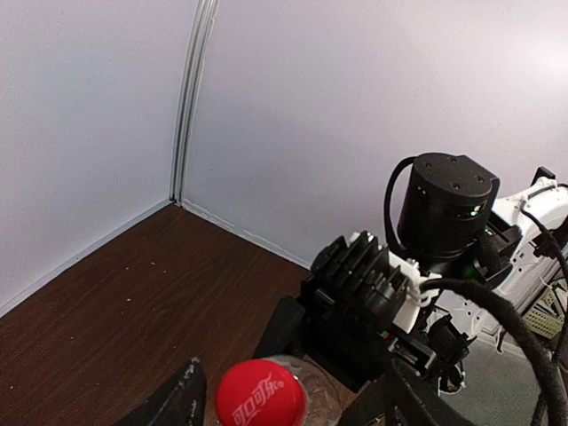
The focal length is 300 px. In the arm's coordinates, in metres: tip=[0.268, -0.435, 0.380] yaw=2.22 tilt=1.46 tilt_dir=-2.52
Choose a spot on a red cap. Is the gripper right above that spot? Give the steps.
Red cap: at (260, 392)
Going straight down, the gripper lands at: (294, 377)
Error right in the picture ≈ -0.012 m
Error up in the picture ≈ -0.007 m
Picture right, in the arm's axes = (cos(yaw), sin(yaw)) = (cos(2.22), sin(2.22)) = (-0.605, 0.797)
Picture up, in the arm's axes = (-sin(yaw), cos(yaw)) = (-0.797, -0.605)
Move = error right × picture right + error up × picture up = -0.012 × (-0.605, 0.797) + (-0.007) × (-0.797, -0.605) = (0.013, -0.005) m
Target = tip + move = (0.268, -0.435) + (0.013, -0.005) = (0.281, -0.440) m
Length of the move = √(0.013² + (-0.005)²) = 0.014 m
Lined up (within 0.02 m)? 0.014 < 0.02, so yes
